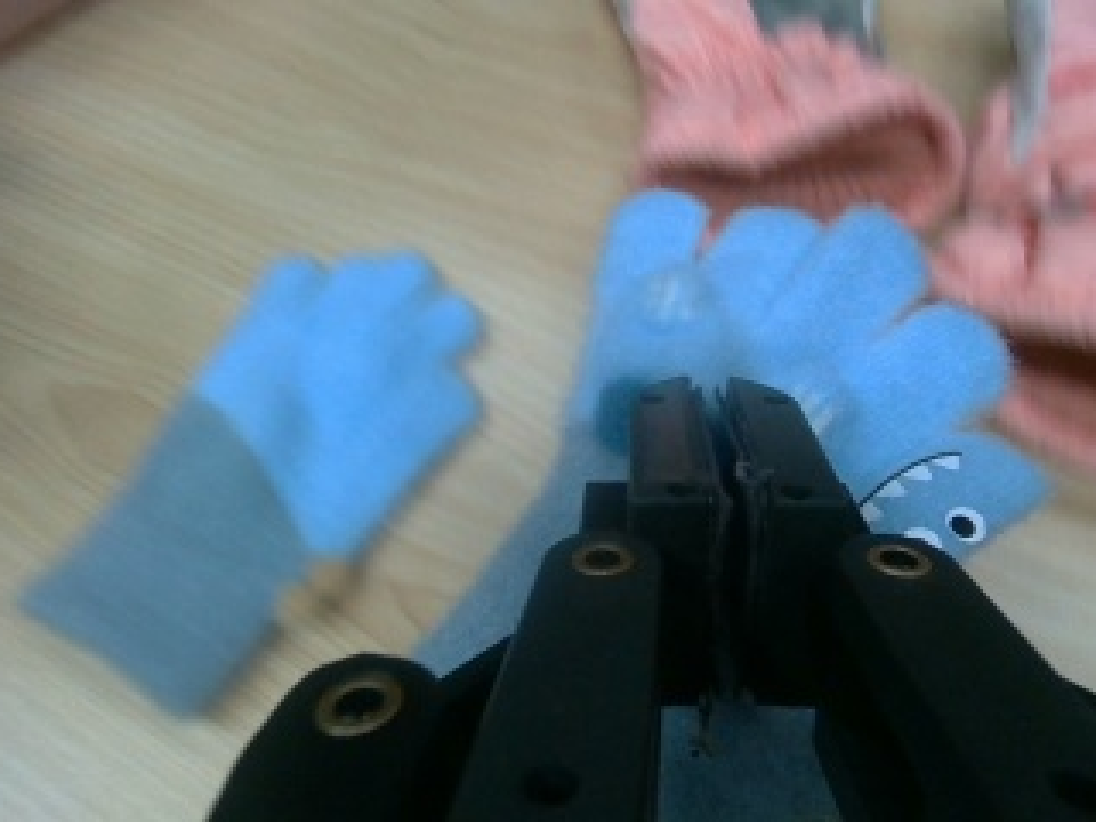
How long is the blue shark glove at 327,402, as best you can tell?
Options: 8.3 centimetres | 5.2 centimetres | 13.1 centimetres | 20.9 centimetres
13.1 centimetres
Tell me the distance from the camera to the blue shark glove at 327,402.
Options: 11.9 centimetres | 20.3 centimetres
20.3 centimetres
